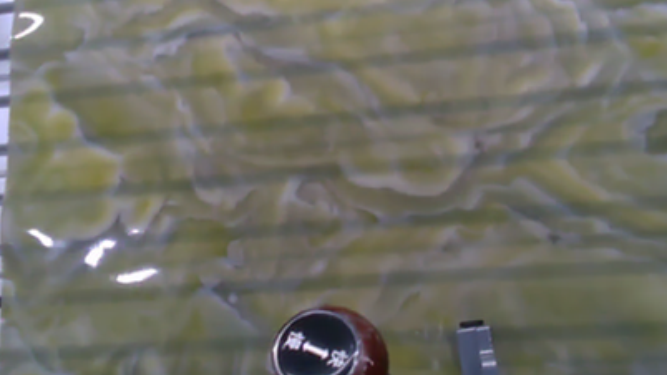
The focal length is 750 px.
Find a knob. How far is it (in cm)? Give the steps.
Position in the image: (331, 350)
Edge pixels: (272, 363), (387, 363)
Span in pixels = 387 - 272 = 115 px
Real span: about 4.3 cm
Distance = focal length * real span / span in pixels = 750 * 4.3 / 115 = 28.0 cm
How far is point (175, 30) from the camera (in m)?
0.58
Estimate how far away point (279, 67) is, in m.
0.56
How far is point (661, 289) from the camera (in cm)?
48.5
